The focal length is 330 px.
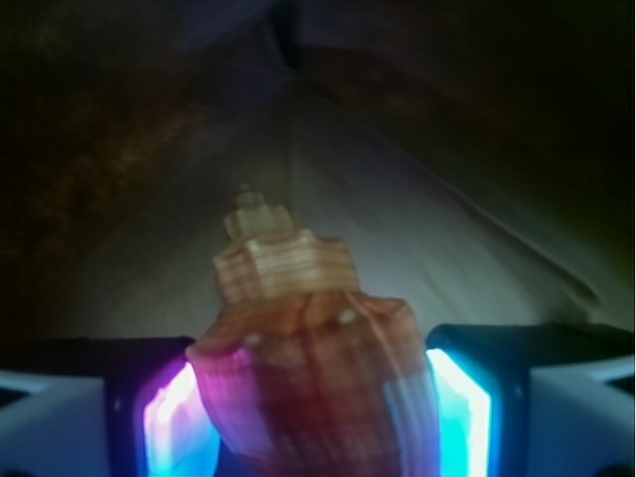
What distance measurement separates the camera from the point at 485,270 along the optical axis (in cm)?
7.5

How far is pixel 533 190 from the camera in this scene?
0.265 ft

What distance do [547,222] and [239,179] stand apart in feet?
0.257

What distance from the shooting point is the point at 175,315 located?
75 millimetres

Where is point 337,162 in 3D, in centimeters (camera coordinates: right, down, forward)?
(0.9, -2.1, 8.4)

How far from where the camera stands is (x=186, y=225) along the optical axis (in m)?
0.081

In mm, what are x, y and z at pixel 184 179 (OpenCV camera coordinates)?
(-30, -17, 84)

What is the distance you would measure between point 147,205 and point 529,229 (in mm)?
96

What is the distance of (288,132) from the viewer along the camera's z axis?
8.6 cm

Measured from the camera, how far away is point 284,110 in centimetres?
8.7

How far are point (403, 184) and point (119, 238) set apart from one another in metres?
0.073

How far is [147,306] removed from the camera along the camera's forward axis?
7.6cm

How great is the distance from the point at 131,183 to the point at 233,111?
3.1 cm

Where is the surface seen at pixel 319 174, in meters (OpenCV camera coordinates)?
(0.004, -0.018, 0.084)

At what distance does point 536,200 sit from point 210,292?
84mm

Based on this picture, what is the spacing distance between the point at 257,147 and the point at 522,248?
0.071m

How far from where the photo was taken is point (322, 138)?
3.39 inches

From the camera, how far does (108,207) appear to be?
0.081 metres
